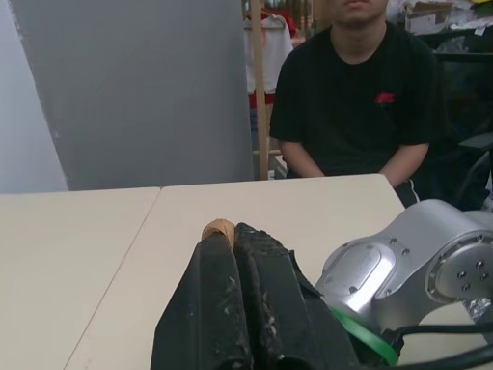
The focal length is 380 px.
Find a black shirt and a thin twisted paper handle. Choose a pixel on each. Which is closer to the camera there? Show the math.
Black shirt: pixel (359, 100), depth: about 92.6 cm
Thin twisted paper handle: pixel (222, 225), depth: about 9.7 cm
Depths: 9.7 < 92.6
Answer: thin twisted paper handle
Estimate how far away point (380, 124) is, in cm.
94.1
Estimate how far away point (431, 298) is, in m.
0.228
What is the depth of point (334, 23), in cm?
87.9
